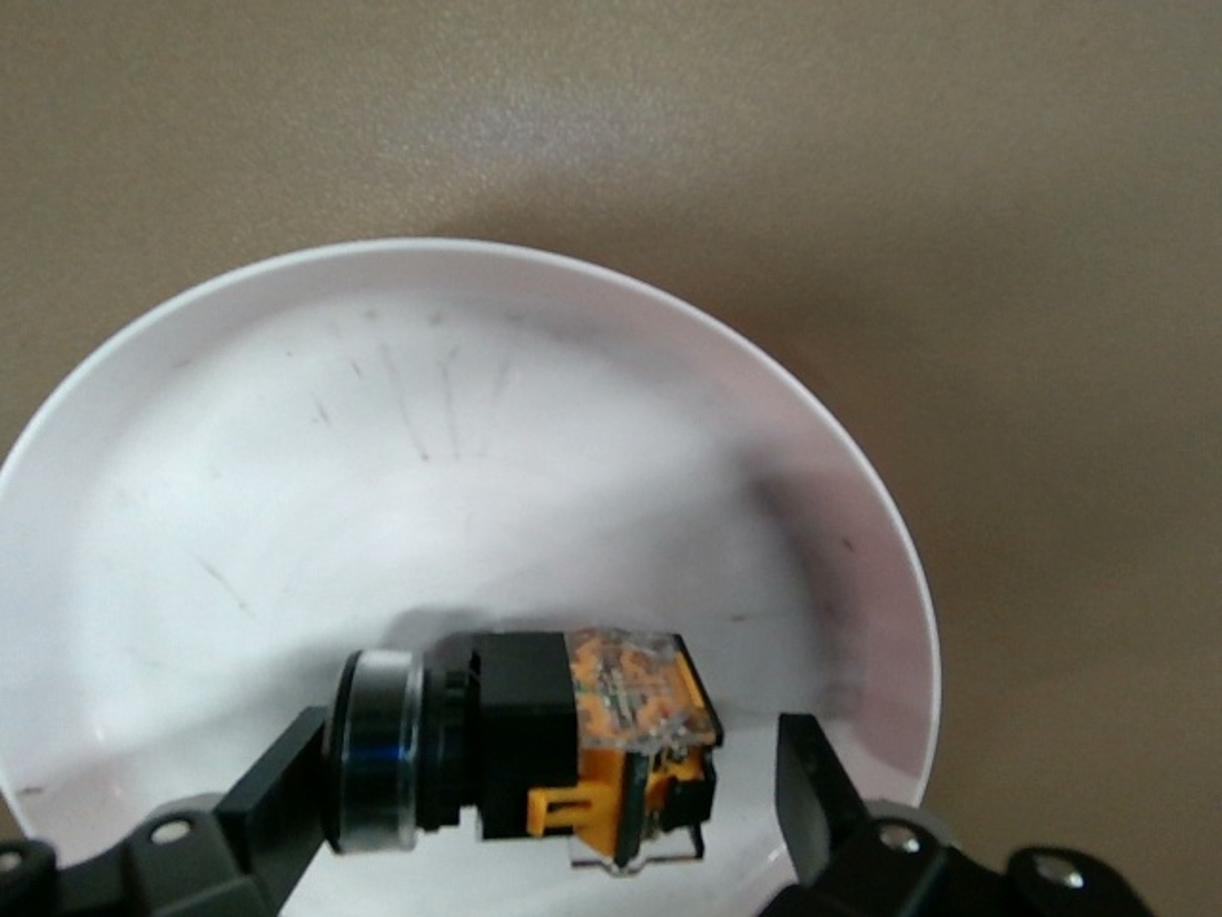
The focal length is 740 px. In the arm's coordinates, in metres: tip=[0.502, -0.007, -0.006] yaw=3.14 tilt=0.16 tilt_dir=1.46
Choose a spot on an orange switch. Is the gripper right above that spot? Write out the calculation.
Orange switch: at (573, 719)
Where the gripper would land: (566, 731)
Error right in the image ≈ 0.004 m
Error up in the image ≈ 0.025 m
Image right, in the arm's axes = (cos(yaw), sin(yaw)) = (cos(3.14), sin(3.14)) = (-1.000, 0.002)
Image up, in the arm's axes = (-sin(yaw), cos(yaw)) = (-0.002, -1.000)
Move = error right × image right + error up × image up = 0.004 × (-1.000, 0.002) + 0.025 × (-0.002, -1.000) = (-0.004, -0.025) m
Target = tip + move = (0.502, -0.007) + (-0.004, -0.025) = (0.498, -0.032) m
Distance to move = √((-0.004)² + (-0.025)²) = 0.025 m
Lined up (within 0.02 m)? 0.025 ≥ 0.02, so no
